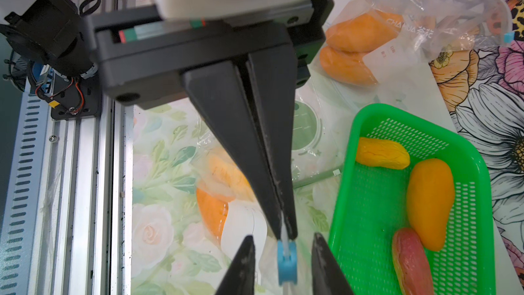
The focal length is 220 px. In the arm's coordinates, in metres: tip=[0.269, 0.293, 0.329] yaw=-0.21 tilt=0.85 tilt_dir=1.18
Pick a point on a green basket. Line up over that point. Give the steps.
Green basket: at (371, 214)
Going straight down, the gripper lands at: (283, 242)
Gap right in the image ≈ 0.231 m
Gap up in the image ≈ 0.006 m
Image right, in the arm's axes = (cos(yaw), sin(yaw)) = (cos(-0.21), sin(-0.21)) = (0.978, -0.208)
Image up, in the arm's axes = (-sin(yaw), cos(yaw)) = (0.208, 0.978)
Move = gap right * image right + gap up * image up = 0.231 * (0.978, -0.208) + 0.006 * (0.208, 0.978) = (0.227, -0.042) m
Goal = tip + move = (0.269, 0.293) + (0.227, -0.042) = (0.496, 0.251) m
Length of the move = sqrt(0.227^2 + (-0.042)^2) = 0.231 m
Lined up already (within 0.02 m)? 0.231 >= 0.02, so no
